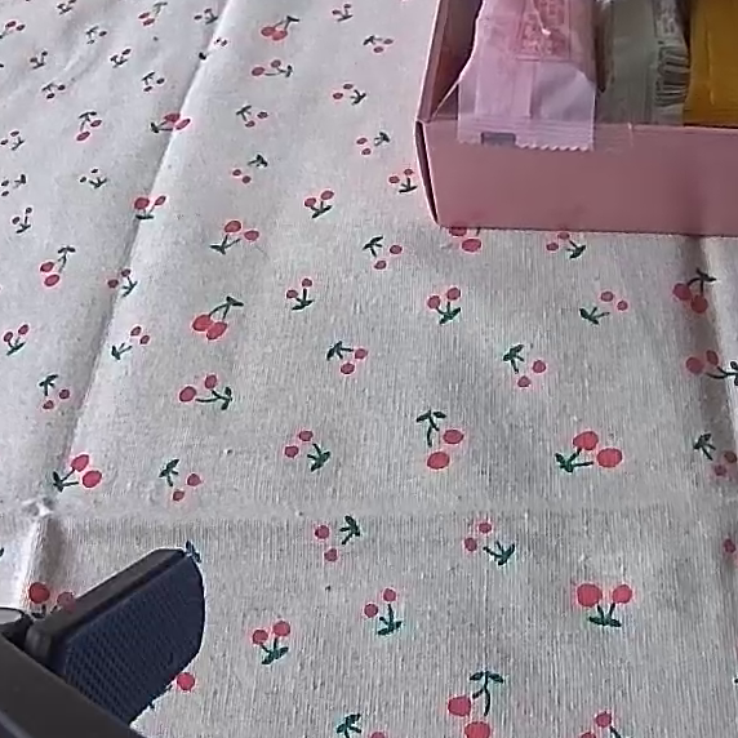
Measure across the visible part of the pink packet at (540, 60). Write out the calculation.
Actual size ~ 3.8 cm
Endpoints: (468, 58), (596, 63)
Size in pixels = sqrt((596 - 468)**2 + (63 - 58)**2) = 128 px
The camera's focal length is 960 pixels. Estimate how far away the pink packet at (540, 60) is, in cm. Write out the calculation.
Distance from the camera = focal length * actual size / size in pixels = 960 * 3.8 / 128 = 28.5 cm
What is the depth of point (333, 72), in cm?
37.0
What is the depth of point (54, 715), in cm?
7.0
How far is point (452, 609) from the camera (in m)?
0.23
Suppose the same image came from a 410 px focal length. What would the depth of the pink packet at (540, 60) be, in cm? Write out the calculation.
Distance from the camera = focal length * actual size / size in pixels = 410 * 3.8 / 128 = 12.2 cm
